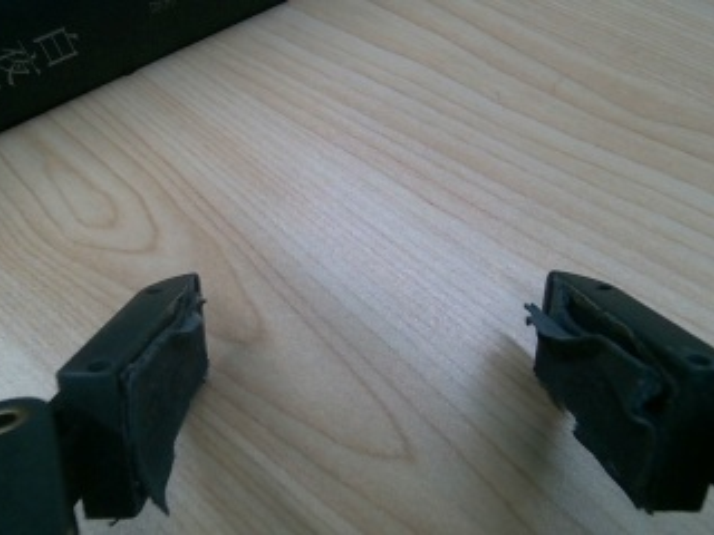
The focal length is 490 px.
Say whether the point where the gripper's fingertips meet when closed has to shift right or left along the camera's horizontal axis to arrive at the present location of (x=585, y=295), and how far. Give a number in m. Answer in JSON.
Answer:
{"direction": "right", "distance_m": 0.034}

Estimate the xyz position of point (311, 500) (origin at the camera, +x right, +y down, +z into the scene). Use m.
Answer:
(-0.009, 0.044, 0.092)

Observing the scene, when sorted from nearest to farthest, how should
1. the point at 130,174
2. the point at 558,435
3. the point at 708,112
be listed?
1. the point at 558,435
2. the point at 130,174
3. the point at 708,112

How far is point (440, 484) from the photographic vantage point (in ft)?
0.311

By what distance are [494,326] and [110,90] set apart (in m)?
0.129

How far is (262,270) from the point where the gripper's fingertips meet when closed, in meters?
0.026

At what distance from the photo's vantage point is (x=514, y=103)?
14.8cm

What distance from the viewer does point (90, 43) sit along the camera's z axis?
0.130m

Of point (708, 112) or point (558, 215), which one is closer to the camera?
point (558, 215)

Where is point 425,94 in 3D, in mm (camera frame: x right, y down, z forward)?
(20, -53, 148)

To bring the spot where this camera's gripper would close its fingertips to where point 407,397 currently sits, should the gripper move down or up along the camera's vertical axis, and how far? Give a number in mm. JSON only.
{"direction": "down", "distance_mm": 21}

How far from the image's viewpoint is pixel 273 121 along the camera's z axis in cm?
14.0

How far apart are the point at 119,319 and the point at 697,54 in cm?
18.9

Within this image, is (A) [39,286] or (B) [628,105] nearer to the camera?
(A) [39,286]

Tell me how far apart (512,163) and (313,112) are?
0.192ft

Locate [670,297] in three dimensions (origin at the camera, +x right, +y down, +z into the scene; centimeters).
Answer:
(7.4, 0.7, 11.8)

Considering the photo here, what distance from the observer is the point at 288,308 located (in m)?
0.111

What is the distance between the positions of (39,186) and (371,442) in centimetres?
10.8

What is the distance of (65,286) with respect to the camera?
0.362 ft

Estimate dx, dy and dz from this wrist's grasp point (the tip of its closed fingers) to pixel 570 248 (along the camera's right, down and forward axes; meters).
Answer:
(0.050, -0.011, 0.011)

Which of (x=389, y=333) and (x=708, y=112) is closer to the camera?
(x=389, y=333)

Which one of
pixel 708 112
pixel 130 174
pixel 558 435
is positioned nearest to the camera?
pixel 558 435

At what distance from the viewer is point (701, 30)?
16.9cm

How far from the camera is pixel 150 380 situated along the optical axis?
65 mm

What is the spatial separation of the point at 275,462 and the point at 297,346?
0.080ft

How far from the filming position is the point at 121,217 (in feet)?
0.397

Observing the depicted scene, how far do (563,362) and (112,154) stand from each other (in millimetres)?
122
